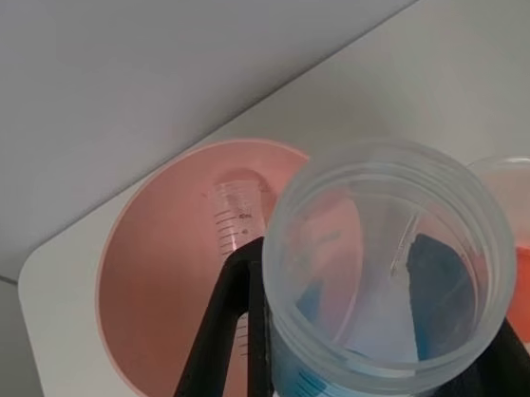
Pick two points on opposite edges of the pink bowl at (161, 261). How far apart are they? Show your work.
Physical size ≈ 13.8 cm
Edges: (113, 364), (240, 139)
Size in the image = √((240 - 113)² + (364 - 139)²) = 258 px
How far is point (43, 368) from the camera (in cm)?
43.5
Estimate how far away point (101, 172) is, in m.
0.424
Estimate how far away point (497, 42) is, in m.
0.382
